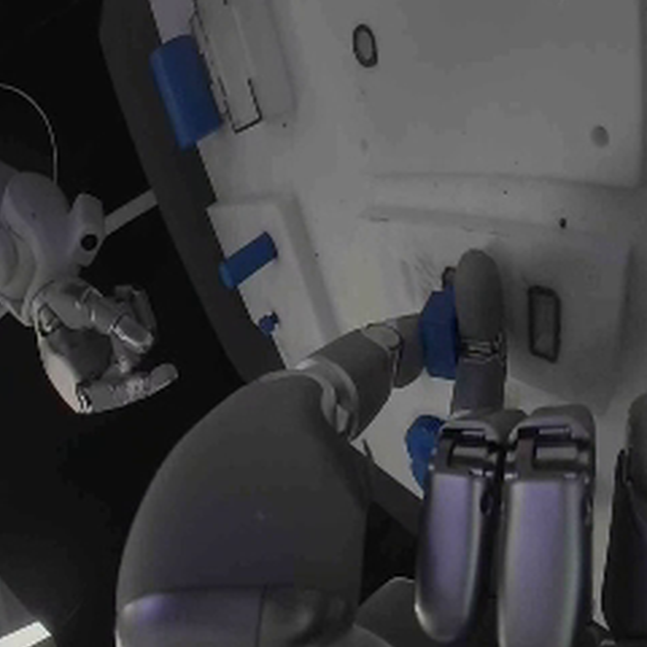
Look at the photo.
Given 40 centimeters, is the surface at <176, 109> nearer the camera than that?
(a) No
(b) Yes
(b) Yes
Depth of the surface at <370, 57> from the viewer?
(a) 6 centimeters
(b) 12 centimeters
(b) 12 centimeters
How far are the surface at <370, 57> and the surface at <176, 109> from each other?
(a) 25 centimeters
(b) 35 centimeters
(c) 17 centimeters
(c) 17 centimeters
